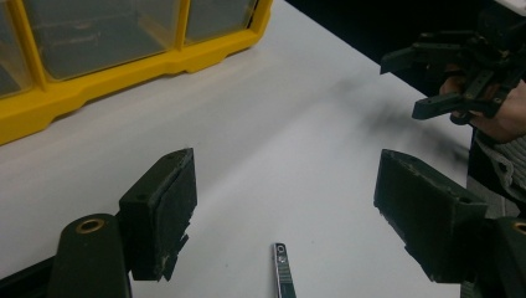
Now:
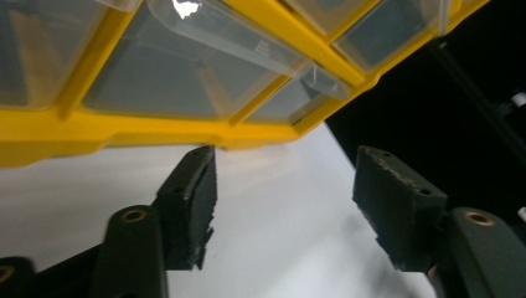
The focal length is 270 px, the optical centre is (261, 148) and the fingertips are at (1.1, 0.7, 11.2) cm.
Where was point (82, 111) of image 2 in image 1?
[54, 81]
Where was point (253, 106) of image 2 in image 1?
[182, 24]
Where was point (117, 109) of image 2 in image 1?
[77, 72]
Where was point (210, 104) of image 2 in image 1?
[156, 42]
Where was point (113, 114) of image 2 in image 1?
[77, 77]
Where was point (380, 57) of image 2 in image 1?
out of view
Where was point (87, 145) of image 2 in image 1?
[71, 102]
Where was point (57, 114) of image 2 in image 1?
[40, 89]
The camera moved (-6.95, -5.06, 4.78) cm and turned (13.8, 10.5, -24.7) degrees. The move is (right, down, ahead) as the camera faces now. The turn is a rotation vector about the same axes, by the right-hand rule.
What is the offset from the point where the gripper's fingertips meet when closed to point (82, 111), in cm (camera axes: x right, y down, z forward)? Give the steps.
In image 1: (54, 81)
Lens distortion: small
Without the rotation = (54, 81) rotated by (-13.8, -10.5, 24.7) degrees = (24, 43)
Shift in y = 43 - 111 = -68 px
Pixels from centre = 43 - 148 = -105 px
Depth = (focal length * move down - pixels from centre * move ahead) / shift = (270 * (-5.06) - (-105) * 4.78) / (-68) = (-1366.2 - (-501.9)) / (-68) = -864.3 / (-68) = 12.7 cm
Right of the camera = (x - centre x) * depth / focal length = (82 - 261) * 12.7 / 270 = -8.4 cm
Down from the camera = (y - centre y) * depth / focal length = (111 - 148) * 12.7 / 270 = -1.7 cm
From the fingertips = (right, down, depth) - fingertips = (-8.4, -1.7, 12.7) - (1.1, 0.7, 11.2) = (-9.5, -2.4, 1.5) cm
Between the fingers? no
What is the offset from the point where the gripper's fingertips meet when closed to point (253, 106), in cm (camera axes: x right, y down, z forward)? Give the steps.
In image 1: (182, 24)
Lens distortion: small
Without the rotation = (182, 24) rotated by (-13.8, -10.5, 24.7) degrees = (181, 60)
Shift in x = 181 - 253 = -72 px
Pixels from centre = 181 - 261 = -80 px
Depth = (focal length * move right - pixels from centre * move ahead) / shift = (270 * (-6.95) - (-80) * 4.78) / (-72) = (-1876.5 - (-382.4)) / (-72) = -1494.1 / (-72) = 20.8 cm
Right of the camera = (x - centre x) * depth / focal length = (253 - 261) * 20.8 / 270 = -0.6 cm
Down from the camera = (y - centre y) * depth / focal length = (106 - 148) * 20.8 / 270 = -3.2 cm
From the fingertips = (right, down, depth) - fingertips = (-0.6, -3.2, 20.8) - (1.1, 0.7, 11.2) = (-1.7, -3.9, 9.6) cm
Between the fingers? no
